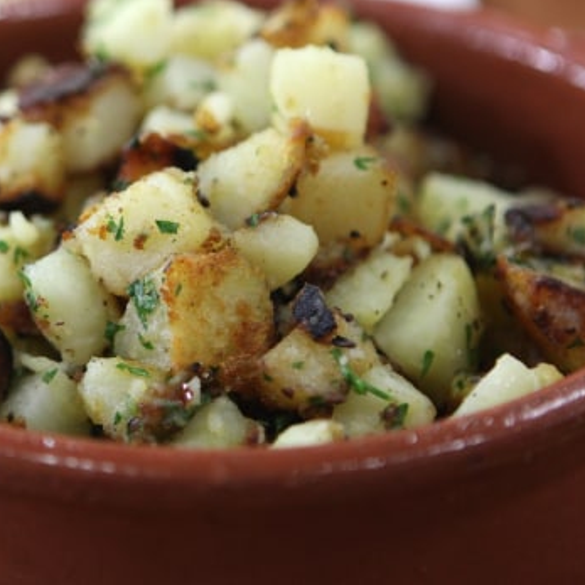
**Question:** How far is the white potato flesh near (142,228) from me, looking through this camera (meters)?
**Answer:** 0.350 m

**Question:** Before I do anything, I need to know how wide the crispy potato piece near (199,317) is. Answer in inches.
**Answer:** 0.9 in

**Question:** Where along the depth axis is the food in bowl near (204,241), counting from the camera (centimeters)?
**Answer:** 35.1 cm

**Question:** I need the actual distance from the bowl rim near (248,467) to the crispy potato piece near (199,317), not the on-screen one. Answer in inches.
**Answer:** 1.5 in

